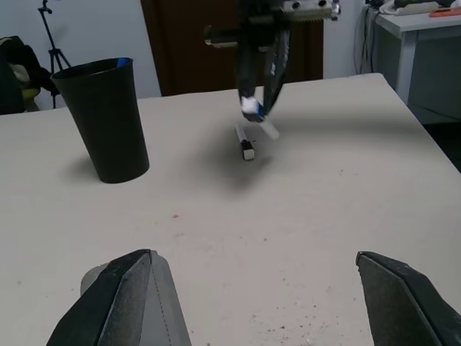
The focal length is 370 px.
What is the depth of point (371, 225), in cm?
27.0
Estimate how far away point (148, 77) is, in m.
2.249
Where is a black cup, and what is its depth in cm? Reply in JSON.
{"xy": [96, 89], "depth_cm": 33.3}
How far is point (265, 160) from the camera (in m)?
0.390
